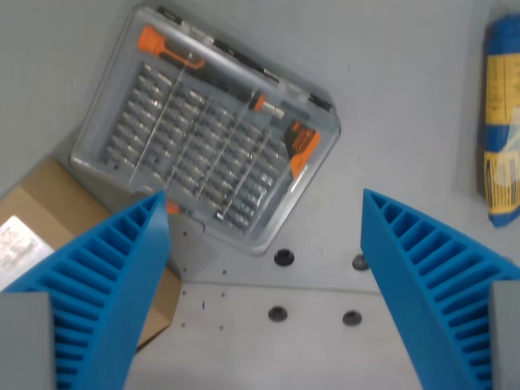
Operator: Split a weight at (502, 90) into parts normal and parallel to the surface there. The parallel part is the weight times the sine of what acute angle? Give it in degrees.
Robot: 34°
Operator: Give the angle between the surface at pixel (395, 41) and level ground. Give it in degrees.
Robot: 0°
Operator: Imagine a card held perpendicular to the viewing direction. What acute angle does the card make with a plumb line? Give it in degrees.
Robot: 67°
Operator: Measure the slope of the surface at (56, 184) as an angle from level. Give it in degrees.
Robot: 88°
